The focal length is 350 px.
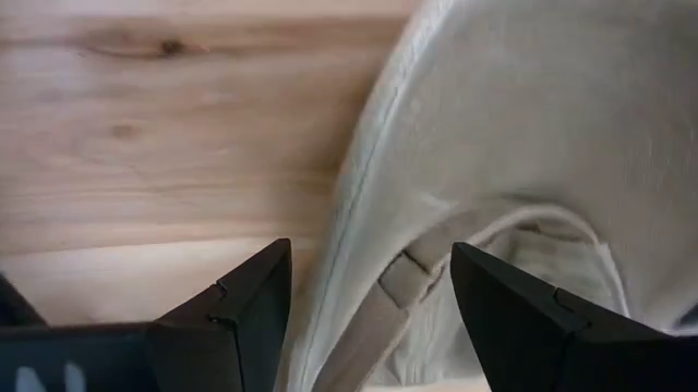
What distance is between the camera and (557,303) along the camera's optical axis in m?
0.071

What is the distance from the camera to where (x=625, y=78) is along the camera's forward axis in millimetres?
119

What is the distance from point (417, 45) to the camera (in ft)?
0.320

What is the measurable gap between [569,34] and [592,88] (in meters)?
0.025

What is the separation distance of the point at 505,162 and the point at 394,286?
64 millimetres

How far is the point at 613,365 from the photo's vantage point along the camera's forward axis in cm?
5.2

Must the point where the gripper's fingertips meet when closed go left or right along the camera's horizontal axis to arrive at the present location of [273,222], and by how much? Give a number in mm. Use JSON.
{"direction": "left", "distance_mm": 40}

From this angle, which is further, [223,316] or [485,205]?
[485,205]

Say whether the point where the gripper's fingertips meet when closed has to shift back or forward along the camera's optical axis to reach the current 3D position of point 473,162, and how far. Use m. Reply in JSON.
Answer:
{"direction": "forward", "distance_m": 0.023}

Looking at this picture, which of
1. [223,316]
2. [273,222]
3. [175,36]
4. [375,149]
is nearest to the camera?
[223,316]

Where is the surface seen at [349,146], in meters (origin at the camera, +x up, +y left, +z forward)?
(0.018, 0.001, 0.121)

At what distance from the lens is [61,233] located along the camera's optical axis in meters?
0.117

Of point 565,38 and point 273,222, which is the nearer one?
point 565,38

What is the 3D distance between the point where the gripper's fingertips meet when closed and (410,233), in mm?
28

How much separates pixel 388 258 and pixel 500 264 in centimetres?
5.0

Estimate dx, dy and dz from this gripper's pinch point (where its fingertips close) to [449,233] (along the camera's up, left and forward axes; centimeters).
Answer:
(0.6, -2.7, 2.6)

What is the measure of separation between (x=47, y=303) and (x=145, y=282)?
0.117 feet

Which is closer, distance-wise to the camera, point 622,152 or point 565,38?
point 565,38

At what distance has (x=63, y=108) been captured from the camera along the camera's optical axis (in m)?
0.095

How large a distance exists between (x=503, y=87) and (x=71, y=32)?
4.83 inches

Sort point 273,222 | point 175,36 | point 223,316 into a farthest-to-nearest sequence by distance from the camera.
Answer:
point 273,222 → point 175,36 → point 223,316

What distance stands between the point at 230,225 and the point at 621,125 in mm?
151

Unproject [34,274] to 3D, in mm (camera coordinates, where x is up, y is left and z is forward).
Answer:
(-27, 113, 125)

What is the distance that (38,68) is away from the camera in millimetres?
89

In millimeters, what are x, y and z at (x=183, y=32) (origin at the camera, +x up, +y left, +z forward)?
(43, 43, 90)

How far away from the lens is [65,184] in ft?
0.355

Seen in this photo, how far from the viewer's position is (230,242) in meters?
0.136
